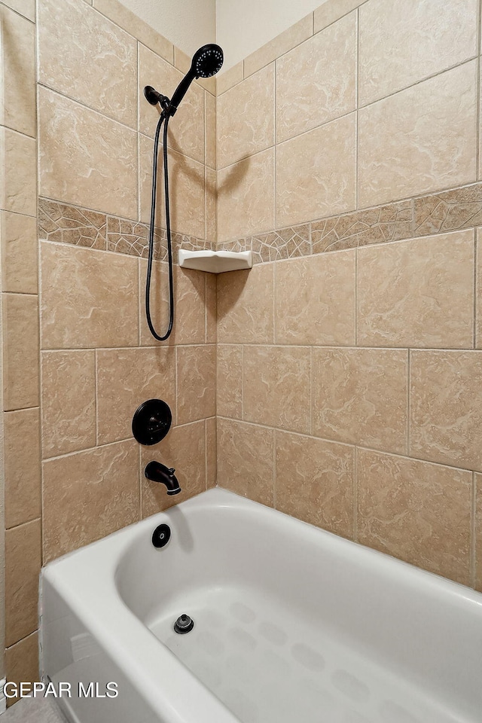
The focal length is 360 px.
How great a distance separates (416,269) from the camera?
100 centimetres

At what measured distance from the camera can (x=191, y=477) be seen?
4.83 feet

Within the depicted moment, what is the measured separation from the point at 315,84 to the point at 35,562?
1717 millimetres

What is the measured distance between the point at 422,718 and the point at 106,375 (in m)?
1.26

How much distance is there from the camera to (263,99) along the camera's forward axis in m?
1.35

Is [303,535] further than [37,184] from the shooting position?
Yes

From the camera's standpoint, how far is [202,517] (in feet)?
4.59

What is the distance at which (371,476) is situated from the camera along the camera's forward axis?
3.65 ft

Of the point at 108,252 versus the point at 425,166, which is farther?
the point at 108,252

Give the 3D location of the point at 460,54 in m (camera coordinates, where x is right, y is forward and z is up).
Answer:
(0.56, 0.92, 0.78)

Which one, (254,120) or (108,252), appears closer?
(108,252)

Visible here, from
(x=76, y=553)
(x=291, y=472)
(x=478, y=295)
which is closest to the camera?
(x=478, y=295)

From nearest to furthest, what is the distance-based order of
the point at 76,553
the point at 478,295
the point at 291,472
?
the point at 478,295, the point at 76,553, the point at 291,472

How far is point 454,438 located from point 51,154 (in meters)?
1.36

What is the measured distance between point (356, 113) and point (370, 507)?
48.0 inches

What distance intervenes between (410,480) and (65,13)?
5.48 feet

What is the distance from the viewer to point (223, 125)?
4.90 ft

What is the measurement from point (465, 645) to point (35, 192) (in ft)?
5.35

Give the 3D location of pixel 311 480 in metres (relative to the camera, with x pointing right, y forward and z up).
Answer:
(0.25, 1.26, -0.42)

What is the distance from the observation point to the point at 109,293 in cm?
116

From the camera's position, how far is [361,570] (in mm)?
1079

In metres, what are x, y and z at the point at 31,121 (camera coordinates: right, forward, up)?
(-0.57, 0.97, 0.65)

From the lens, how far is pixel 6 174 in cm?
92
